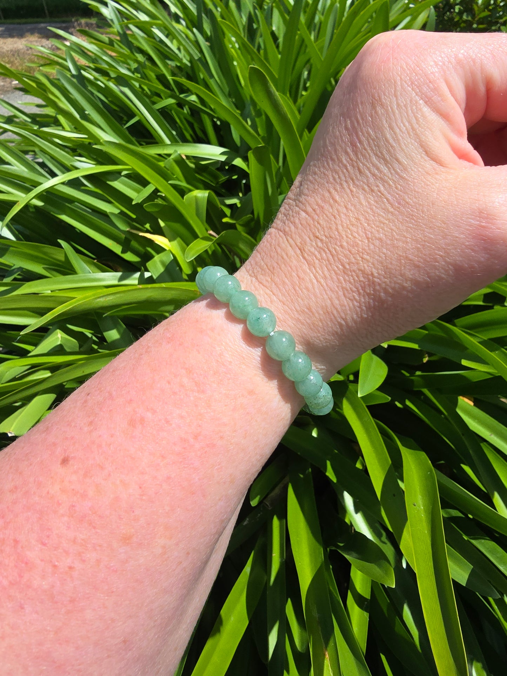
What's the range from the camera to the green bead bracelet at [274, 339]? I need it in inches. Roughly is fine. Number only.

6

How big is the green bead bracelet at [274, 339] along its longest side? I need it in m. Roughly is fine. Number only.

0.06

